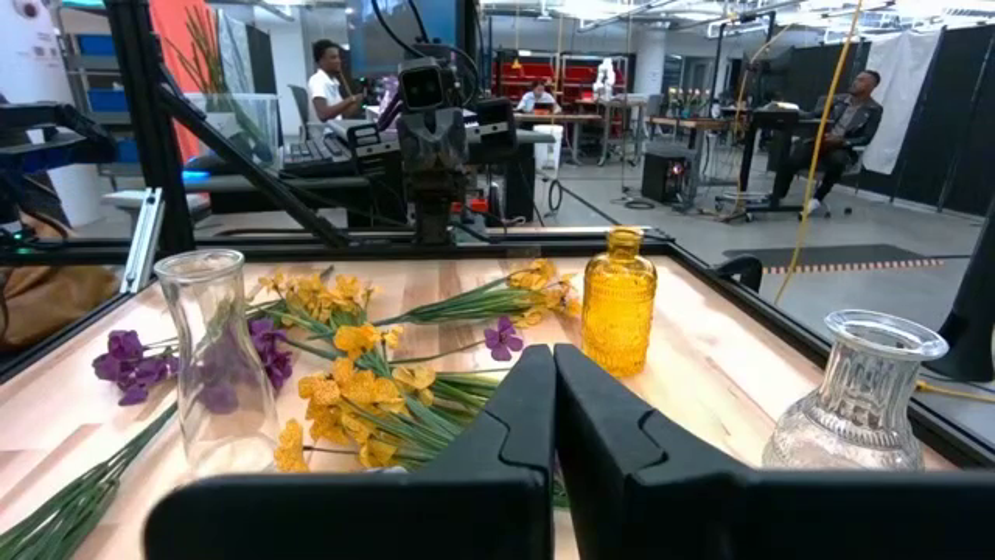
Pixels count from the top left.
the yellow vase horizontal side vs hand: right
the yellow vase depth along approach from the jaw tips (mm): 325
